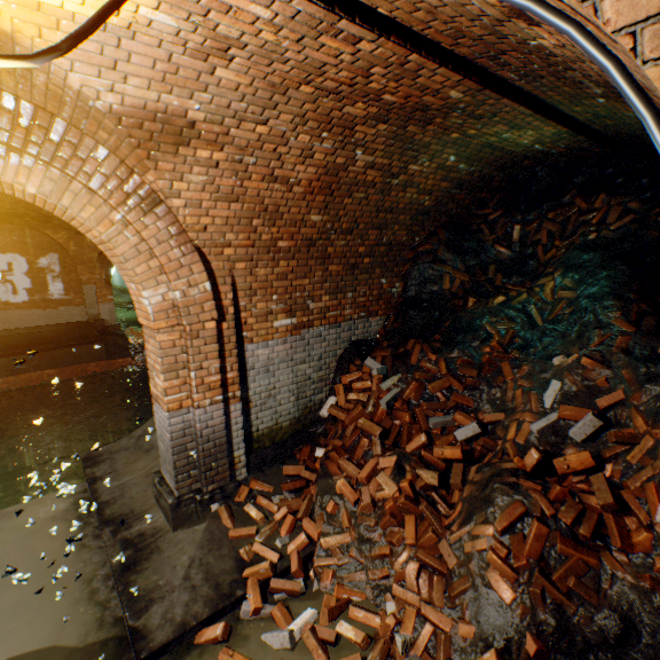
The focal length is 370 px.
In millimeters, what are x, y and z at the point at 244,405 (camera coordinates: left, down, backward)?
(1180, 1036, -5062)

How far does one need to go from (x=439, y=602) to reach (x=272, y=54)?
452cm

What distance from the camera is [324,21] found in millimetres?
2090

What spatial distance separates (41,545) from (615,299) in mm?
7416

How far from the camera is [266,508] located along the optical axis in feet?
15.6

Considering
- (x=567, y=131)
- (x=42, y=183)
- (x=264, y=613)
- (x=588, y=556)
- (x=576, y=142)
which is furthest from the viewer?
(x=576, y=142)

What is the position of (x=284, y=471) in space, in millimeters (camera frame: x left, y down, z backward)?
(634, 1980, -5129)

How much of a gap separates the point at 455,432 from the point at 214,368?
3.03 meters

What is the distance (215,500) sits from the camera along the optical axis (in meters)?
4.57

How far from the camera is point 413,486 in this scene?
4020mm

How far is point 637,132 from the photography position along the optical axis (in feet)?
13.9

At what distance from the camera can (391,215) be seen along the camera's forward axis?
5649 mm

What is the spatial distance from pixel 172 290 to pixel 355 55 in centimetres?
287

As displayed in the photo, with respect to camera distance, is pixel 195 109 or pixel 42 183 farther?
pixel 42 183

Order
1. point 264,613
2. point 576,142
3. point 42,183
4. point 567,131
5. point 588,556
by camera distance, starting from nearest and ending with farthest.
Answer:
point 588,556
point 42,183
point 264,613
point 567,131
point 576,142

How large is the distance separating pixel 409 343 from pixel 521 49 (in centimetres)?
347

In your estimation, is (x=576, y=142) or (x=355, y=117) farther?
(x=576, y=142)

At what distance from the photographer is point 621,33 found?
2.99 ft

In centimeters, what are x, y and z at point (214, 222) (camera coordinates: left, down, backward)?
(128, -119, -408)

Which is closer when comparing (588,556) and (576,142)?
(588,556)

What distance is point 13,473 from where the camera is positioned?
1346cm

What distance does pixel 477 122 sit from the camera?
379 cm

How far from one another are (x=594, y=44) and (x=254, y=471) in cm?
529
